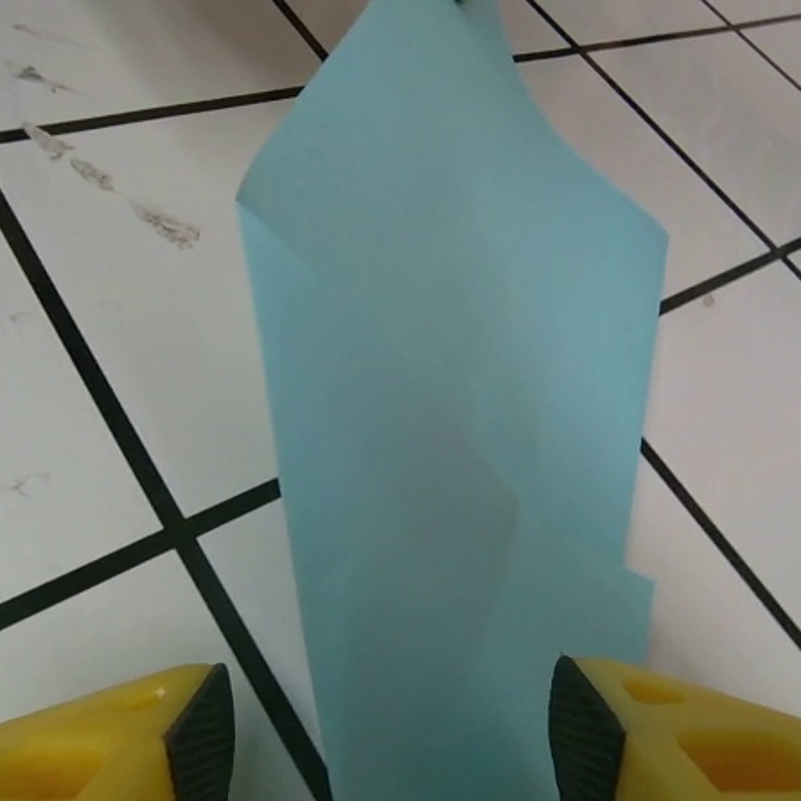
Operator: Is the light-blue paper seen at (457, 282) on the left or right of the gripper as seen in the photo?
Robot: Right, I think.
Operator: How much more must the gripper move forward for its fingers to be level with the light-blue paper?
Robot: 99 mm along the approach axis.
